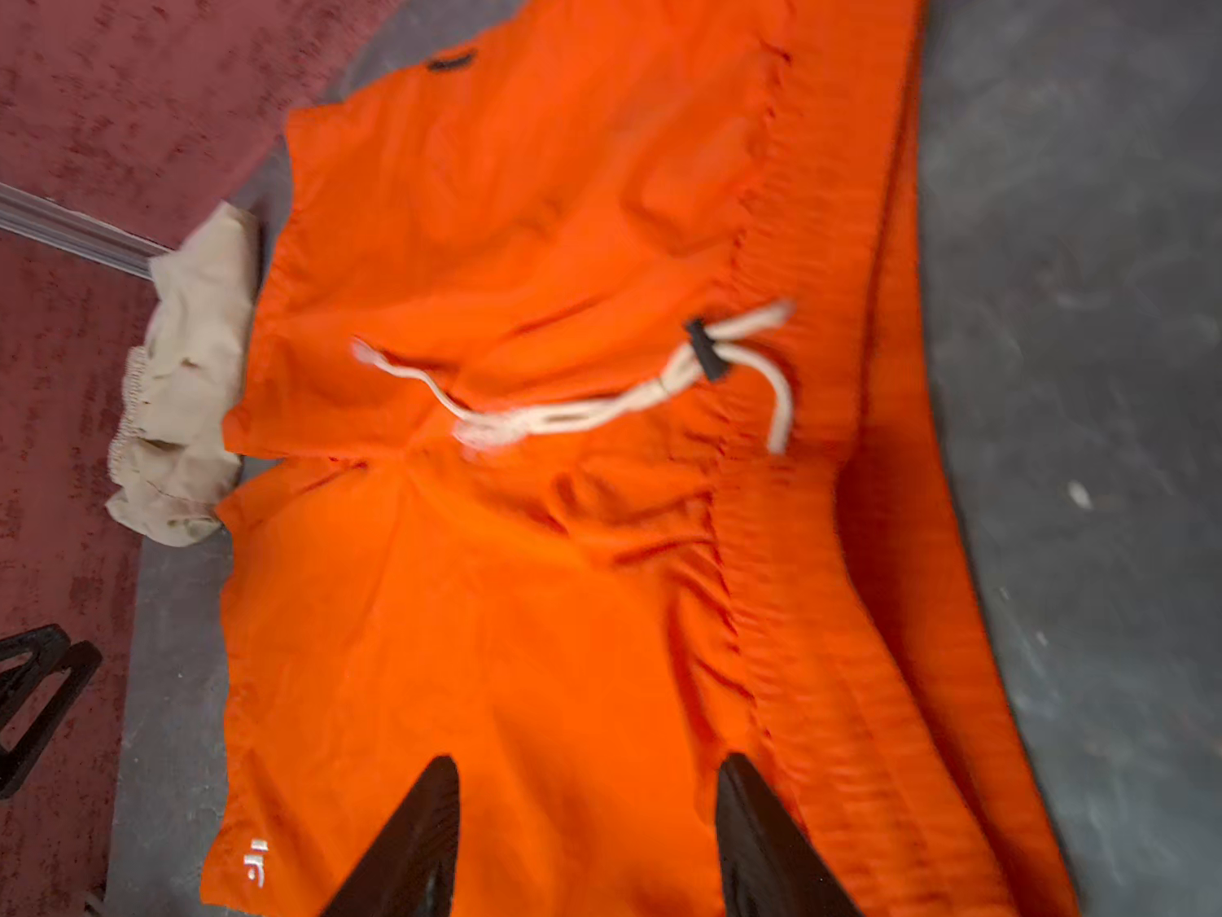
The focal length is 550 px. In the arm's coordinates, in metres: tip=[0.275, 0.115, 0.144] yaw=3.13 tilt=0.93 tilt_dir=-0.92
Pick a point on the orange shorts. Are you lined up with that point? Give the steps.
Orange shorts: at (764, 568)
Where the gripper would land, going straight down: (790, 697)
Gap right in the picture ≈ -0.001 m
Gap up in the picture ≈ 0.039 m
Picture right, in the arm's axes = (cos(yaw), sin(yaw)) = (cos(3.13), sin(3.13)) = (-1.000, 0.012)
Picture up, in the arm's axes = (-sin(yaw), cos(yaw)) = (-0.012, -1.000)
Move = gap right × picture right + gap up × picture up = -0.001 × (-1.000, 0.012) + 0.039 × (-0.012, -1.000) = (0.001, -0.039) m
New position = tip + move = (0.275, 0.115) + (0.001, -0.039) = (0.276, 0.076) m
Distance to move = √(0.001² + (-0.039)²) = 0.039 m
Lined up (within 0.02 m)? 0.039 ≥ 0.02, so no
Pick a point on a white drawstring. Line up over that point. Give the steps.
White drawstring: at (483, 429)
Where the gripper would land, going straight down: (790, 697)
Gap right in the picture ≈ -0.144 m
Gap up in the picture ≈ 0.111 m
Picture right, in the arm's axes = (cos(yaw), sin(yaw)) = (cos(3.13), sin(3.13)) = (-1.000, 0.012)
Picture up, in the arm's axes = (-sin(yaw), cos(yaw)) = (-0.012, -1.000)
Move = gap right × picture right + gap up × picture up = -0.144 × (-1.000, 0.012) + 0.111 × (-0.012, -1.000) = (0.143, -0.113) m
New position = tip + move = (0.275, 0.115) + (0.143, -0.113) = (0.418, 0.002) m
Distance to move = √(0.143² + (-0.113)²) = 0.182 m
Lined up to begin with (within 0.02 m)? 0.182 ≥ 0.02, so no
